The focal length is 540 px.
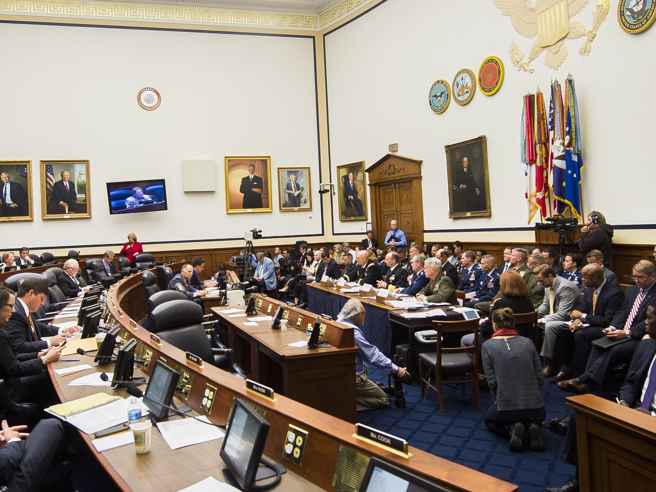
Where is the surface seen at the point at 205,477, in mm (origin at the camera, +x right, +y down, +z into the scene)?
(-460, 852, 1988)

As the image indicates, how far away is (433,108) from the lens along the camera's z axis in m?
11.7

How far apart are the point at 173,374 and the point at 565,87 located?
826 cm

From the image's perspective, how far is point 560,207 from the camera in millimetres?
9027

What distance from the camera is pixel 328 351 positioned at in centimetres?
426

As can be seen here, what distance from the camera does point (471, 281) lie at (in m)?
8.77

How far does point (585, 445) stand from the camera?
2724 millimetres

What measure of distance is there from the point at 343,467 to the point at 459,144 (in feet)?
32.5

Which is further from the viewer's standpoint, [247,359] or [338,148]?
[338,148]

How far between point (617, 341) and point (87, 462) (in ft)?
15.4

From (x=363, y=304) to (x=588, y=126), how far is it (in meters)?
4.51

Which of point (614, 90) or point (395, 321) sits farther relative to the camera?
point (614, 90)

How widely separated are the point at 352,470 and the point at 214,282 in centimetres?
914

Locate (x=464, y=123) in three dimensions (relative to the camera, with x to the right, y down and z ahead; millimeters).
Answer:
(2591, -2417, 11031)

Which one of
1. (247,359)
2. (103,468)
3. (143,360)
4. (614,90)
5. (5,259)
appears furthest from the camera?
(5,259)

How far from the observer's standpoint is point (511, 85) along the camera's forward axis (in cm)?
996

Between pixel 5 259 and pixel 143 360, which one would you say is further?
pixel 5 259

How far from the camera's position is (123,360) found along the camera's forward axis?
306 centimetres

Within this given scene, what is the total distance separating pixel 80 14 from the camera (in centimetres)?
1269

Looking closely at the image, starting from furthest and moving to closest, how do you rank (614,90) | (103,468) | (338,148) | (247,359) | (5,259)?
(338,148)
(5,259)
(614,90)
(247,359)
(103,468)

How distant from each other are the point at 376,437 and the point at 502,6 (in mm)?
9883

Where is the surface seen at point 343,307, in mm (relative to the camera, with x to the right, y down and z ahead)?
(130, 651, 5983)

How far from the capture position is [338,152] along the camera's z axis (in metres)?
15.0
